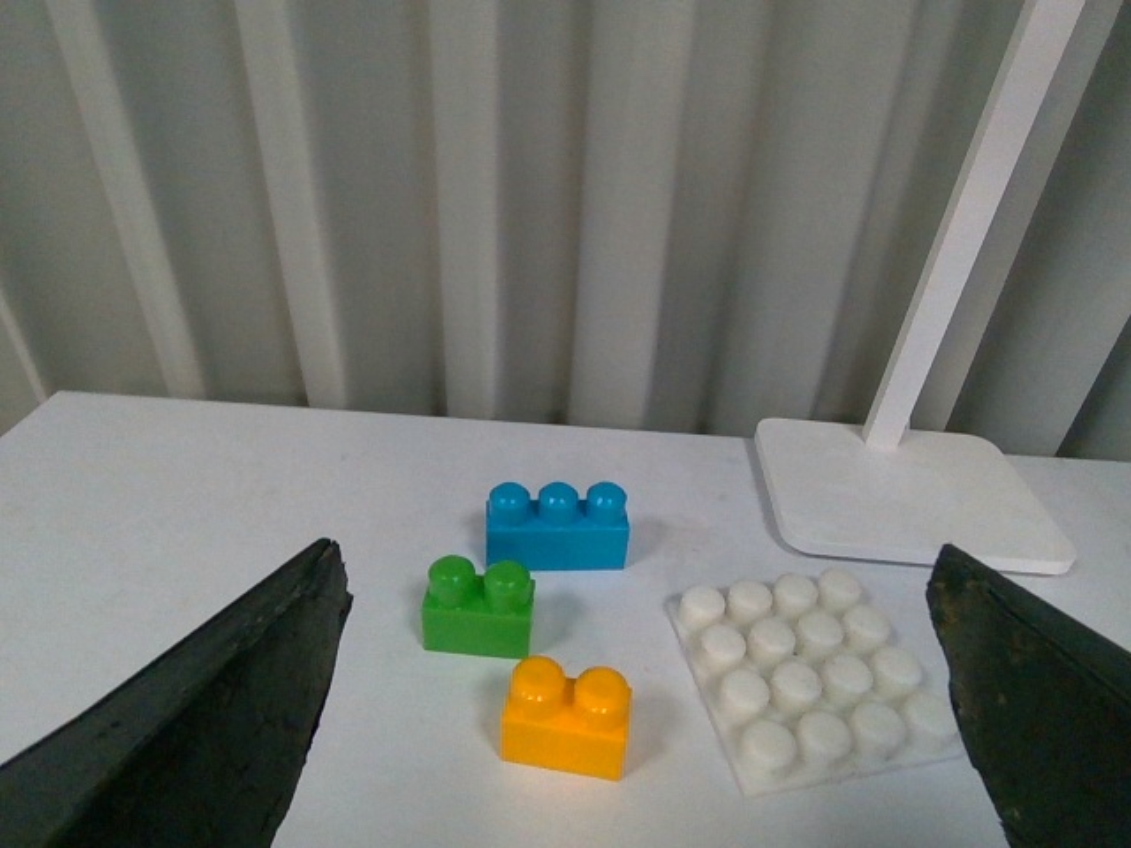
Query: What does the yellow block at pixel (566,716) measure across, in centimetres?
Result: about 6.3 centimetres
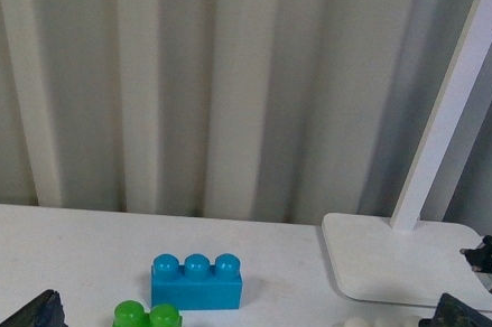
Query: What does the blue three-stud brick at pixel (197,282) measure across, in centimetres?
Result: about 6.3 centimetres
